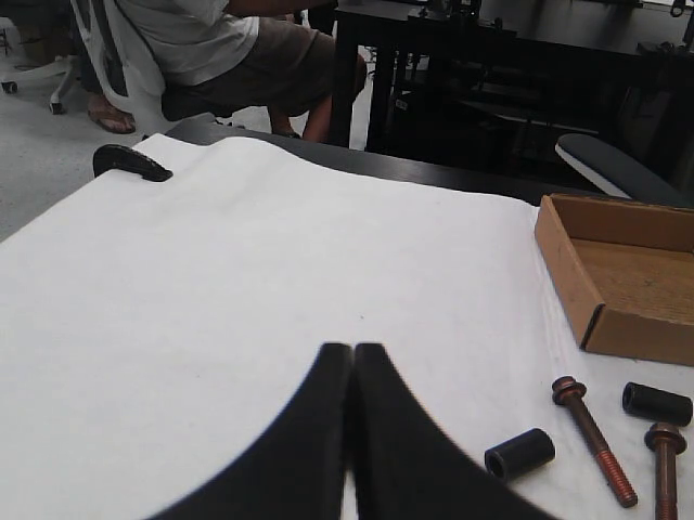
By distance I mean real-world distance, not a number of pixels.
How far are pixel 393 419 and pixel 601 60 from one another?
1.273 meters

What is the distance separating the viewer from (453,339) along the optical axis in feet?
1.156

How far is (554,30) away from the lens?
4.187 feet

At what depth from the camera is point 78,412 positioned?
280 millimetres

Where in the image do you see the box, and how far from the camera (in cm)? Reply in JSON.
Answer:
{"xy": [640, 334], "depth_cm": 34.1}

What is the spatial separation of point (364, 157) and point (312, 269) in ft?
0.727

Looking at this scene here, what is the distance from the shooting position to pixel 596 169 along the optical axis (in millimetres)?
778

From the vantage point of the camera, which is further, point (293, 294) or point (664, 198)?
point (664, 198)

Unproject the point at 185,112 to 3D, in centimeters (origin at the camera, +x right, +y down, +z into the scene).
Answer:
(-41.0, -31.7, 136.5)

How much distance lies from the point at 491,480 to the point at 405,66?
2.154 m

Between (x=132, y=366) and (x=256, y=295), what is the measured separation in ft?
0.306

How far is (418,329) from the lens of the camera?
1.169ft

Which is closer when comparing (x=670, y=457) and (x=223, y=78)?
(x=670, y=457)

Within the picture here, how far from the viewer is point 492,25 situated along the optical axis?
1.213 metres

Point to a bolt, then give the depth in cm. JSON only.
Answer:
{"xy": [593, 439], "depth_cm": 28.5}

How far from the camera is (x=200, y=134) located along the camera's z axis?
1.994ft

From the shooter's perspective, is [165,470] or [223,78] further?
[223,78]

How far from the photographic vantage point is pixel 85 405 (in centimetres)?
28.4

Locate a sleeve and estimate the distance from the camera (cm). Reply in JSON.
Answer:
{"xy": [521, 452], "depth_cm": 26.8}

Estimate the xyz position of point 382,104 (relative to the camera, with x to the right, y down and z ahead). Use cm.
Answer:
(13.4, -51.4, 207.7)
